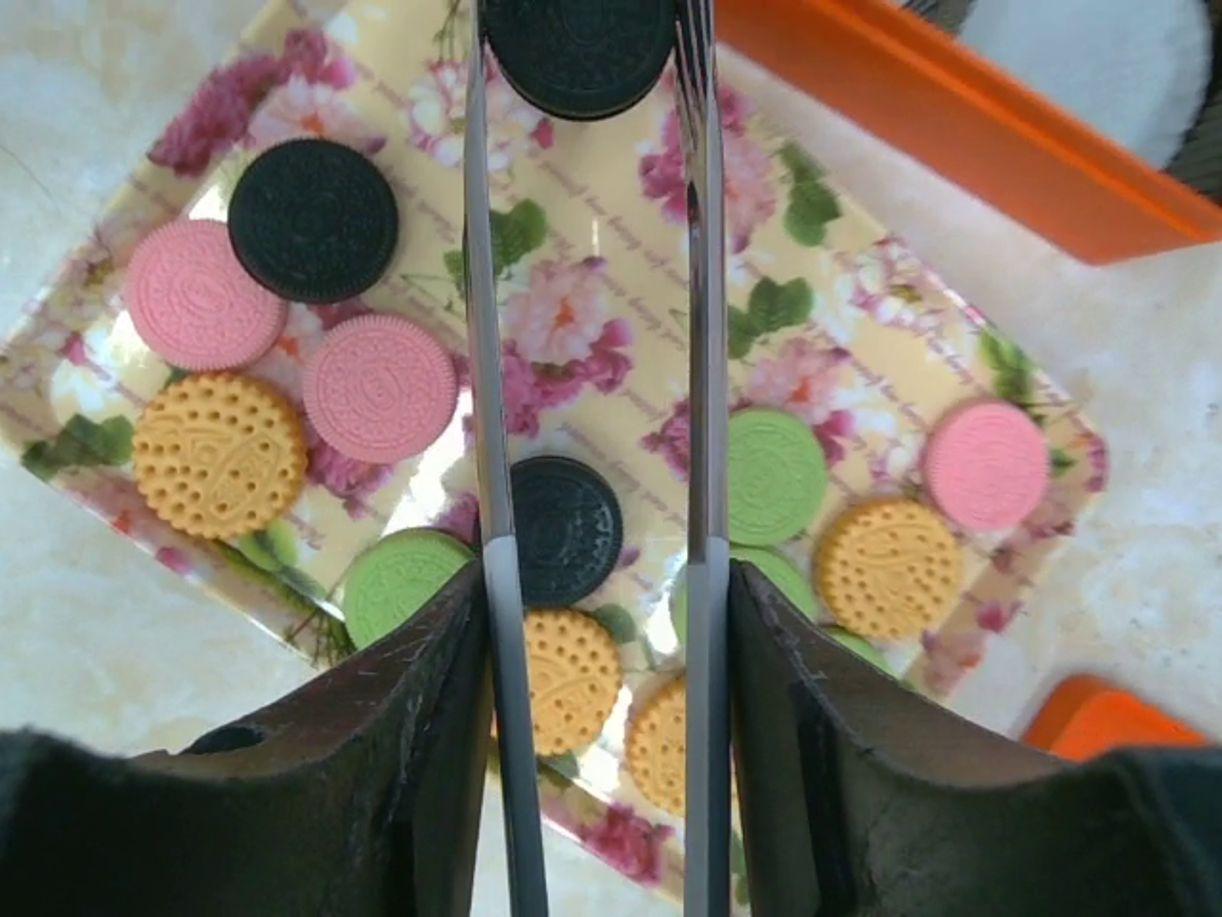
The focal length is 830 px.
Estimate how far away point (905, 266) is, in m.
0.27
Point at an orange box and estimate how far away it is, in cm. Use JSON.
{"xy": [854, 48], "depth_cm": 23.0}
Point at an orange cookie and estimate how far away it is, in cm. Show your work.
Position in the image: (218, 440)
Opposite edges: (134, 455), (304, 455)
Size in pixels = 304 - 134 = 170 px
Real size ≈ 4.8 cm
Depth = focal length × real size / size in pixels = 830 × 4.8 / 170 = 23.4 cm
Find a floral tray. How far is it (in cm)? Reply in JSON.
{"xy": [865, 348], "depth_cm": 27.6}
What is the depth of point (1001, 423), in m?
0.28
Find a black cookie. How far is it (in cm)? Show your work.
Position in the image: (314, 218)
Opposite edges: (228, 221), (398, 221)
Size in pixels = 398 - 228 = 170 px
Real size ≈ 4.6 cm
Depth = focal length × real size / size in pixels = 830 × 4.6 / 170 = 22.5 cm
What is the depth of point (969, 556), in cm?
28.6
